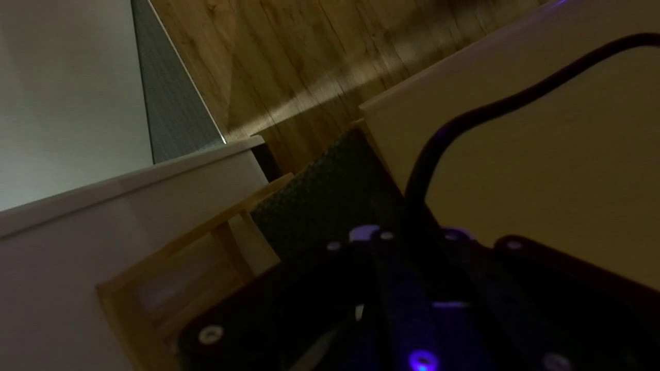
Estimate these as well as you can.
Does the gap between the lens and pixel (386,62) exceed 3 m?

no

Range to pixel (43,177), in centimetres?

about 126.5 cm

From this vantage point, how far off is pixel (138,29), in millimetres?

about 1576 mm

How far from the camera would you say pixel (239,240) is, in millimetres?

about 1099 mm

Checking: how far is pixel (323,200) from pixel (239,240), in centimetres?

about 29.7 cm

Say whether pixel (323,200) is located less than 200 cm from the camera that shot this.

yes

